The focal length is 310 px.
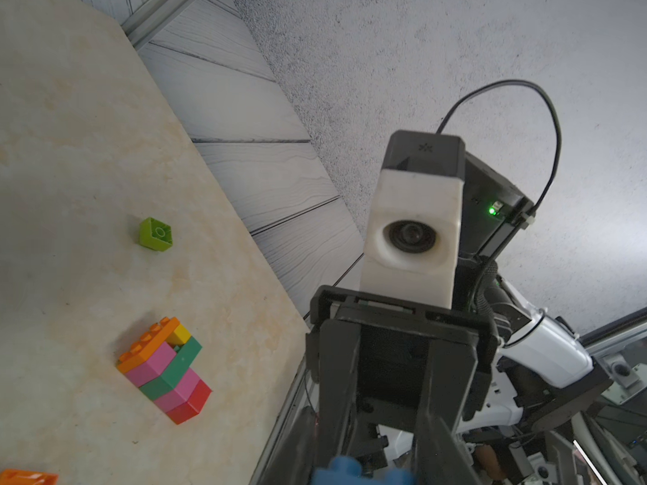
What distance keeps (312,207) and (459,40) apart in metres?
0.438

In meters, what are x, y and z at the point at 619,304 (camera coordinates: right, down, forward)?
(0.671, 0.129, 0.612)

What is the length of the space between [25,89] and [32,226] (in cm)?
17.5

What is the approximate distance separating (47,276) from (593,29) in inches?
34.85

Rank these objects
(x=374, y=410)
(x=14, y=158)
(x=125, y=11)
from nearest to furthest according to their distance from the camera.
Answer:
(x=374, y=410) < (x=14, y=158) < (x=125, y=11)

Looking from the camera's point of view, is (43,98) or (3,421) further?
(43,98)

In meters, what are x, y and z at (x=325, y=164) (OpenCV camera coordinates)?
(0.011, -0.164, 0.710)

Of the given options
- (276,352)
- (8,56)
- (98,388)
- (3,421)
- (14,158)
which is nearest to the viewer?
(3,421)

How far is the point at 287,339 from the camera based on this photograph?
2.079 ft

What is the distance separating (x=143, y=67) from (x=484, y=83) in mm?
675

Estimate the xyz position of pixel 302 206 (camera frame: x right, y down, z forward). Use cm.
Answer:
(-4.1, -7.5, 71.0)

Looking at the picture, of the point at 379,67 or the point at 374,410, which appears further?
the point at 379,67

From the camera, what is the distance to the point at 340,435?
113mm

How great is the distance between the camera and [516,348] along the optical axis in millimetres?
312

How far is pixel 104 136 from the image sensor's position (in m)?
0.469

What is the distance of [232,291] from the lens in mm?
551

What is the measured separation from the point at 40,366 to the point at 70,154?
242 millimetres

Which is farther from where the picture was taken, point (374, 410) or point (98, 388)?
point (98, 388)

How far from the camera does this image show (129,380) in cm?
33.1

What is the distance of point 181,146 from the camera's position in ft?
2.073

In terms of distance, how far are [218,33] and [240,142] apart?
0.631ft

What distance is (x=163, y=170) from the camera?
0.544 meters

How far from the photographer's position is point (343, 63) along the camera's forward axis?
0.658 meters
